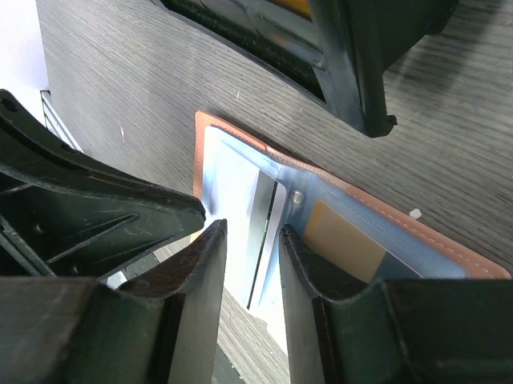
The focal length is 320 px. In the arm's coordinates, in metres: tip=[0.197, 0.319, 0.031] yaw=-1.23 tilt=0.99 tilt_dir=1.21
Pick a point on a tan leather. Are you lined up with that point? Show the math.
Tan leather: pixel (478, 266)
Where the gripper would land, going straight down: (265, 224)
Error right in the image: about 0.086 m
Error up in the image: about 0.013 m, after correcting for the viewing angle (in raw pixels, the point is below the landing spot)
Image right, in the arm's axes = (cos(yaw), sin(yaw)) = (cos(-1.23), sin(-1.23)) = (0.334, -0.942)
Image up, in the arm's axes = (-sin(yaw), cos(yaw)) = (0.942, 0.334)
Move = error right * image right + error up * image up = 0.086 * (0.334, -0.942) + 0.013 * (0.942, 0.334) = (0.041, -0.077) m
Goal = tip + move = (0.197, 0.319) + (0.041, -0.077) = (0.238, 0.242) m
Distance to move = sqrt(0.041^2 + (-0.077)^2) = 0.087 m
Lined up (within 0.02 m)? 0.087 >= 0.02, so no
